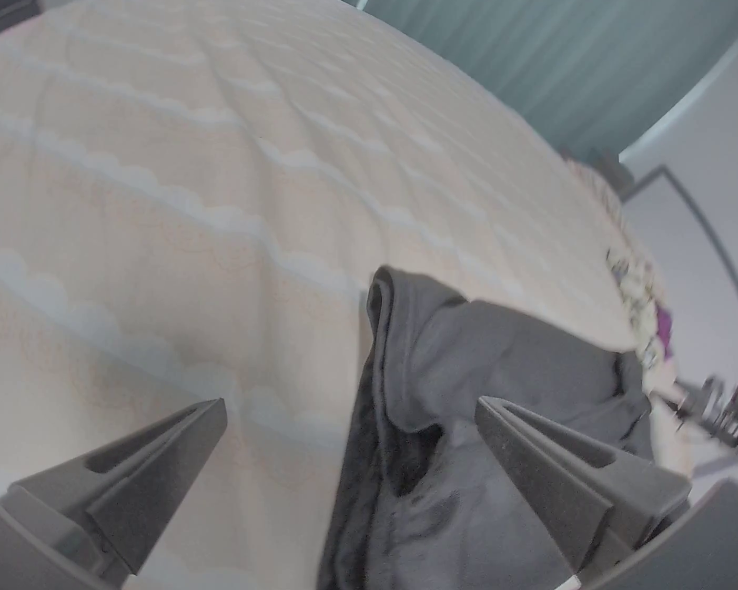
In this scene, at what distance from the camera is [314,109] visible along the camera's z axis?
0.22m

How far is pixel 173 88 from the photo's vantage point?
14.8 cm

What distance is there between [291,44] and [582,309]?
0.56 metres

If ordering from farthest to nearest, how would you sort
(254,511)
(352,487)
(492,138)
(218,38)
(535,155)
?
1. (535,155)
2. (492,138)
3. (218,38)
4. (352,487)
5. (254,511)

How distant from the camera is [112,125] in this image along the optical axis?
0.363 feet

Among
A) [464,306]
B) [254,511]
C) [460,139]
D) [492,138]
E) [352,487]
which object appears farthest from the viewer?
[492,138]

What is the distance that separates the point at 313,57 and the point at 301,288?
0.35 meters

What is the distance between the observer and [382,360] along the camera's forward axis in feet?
0.43

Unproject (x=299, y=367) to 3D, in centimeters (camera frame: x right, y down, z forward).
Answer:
(-3.2, 3.4, 12.3)

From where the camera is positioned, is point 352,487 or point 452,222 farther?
point 452,222

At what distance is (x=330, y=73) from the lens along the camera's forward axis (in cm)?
27.8

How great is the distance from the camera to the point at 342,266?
158mm

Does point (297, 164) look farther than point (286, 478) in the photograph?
Yes

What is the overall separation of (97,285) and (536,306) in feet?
1.14

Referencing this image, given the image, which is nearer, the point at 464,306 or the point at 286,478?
the point at 286,478

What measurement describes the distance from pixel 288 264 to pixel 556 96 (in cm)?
189.5

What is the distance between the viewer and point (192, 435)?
69 mm

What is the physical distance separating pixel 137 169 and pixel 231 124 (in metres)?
0.08

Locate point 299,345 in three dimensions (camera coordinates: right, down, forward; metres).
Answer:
(-0.033, 0.024, 0.127)

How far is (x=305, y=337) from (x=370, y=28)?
2.944 feet

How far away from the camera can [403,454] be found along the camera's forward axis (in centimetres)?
12.0

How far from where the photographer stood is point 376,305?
14.7cm

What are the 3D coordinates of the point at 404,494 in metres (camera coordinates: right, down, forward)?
(0.017, 0.092, 0.112)
